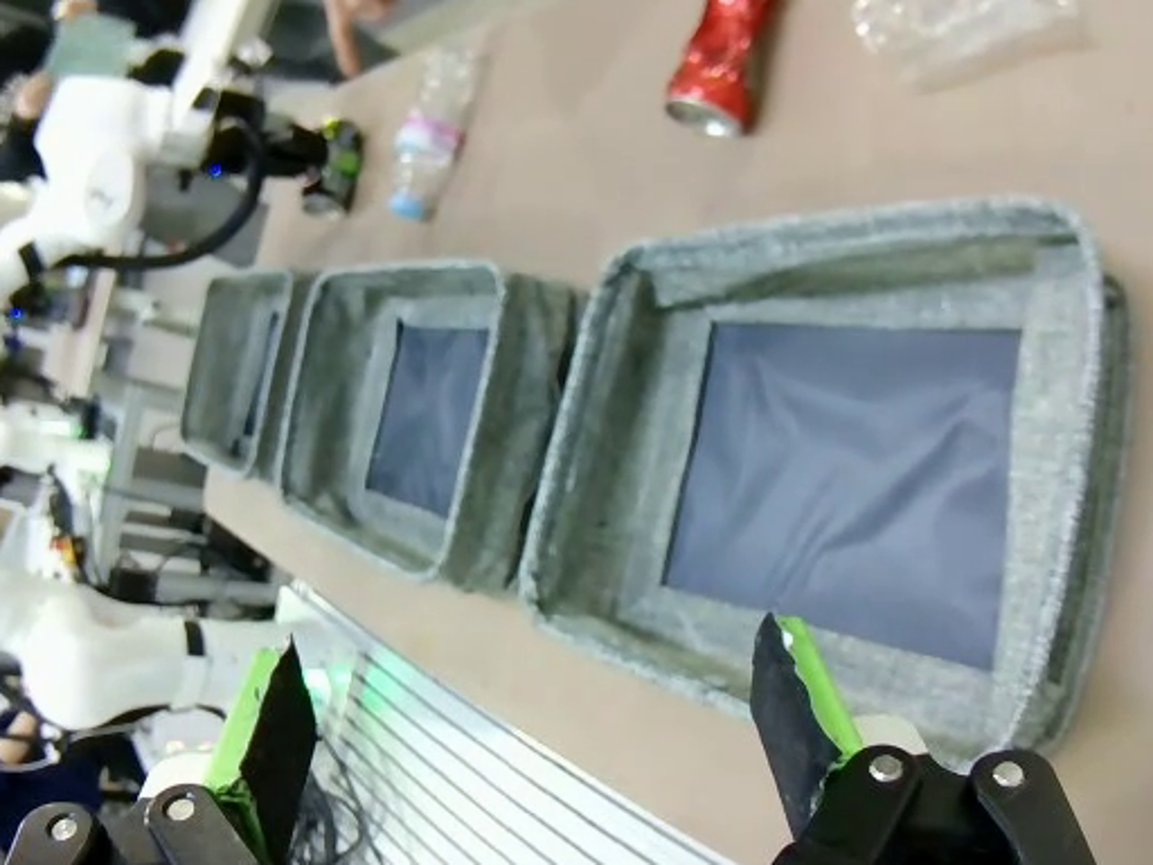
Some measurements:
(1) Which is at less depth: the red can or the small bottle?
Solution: The red can, I think.
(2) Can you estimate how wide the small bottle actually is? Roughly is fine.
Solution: Around 5 cm, I'd say.
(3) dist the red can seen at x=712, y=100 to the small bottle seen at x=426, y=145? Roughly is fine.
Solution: 34 cm
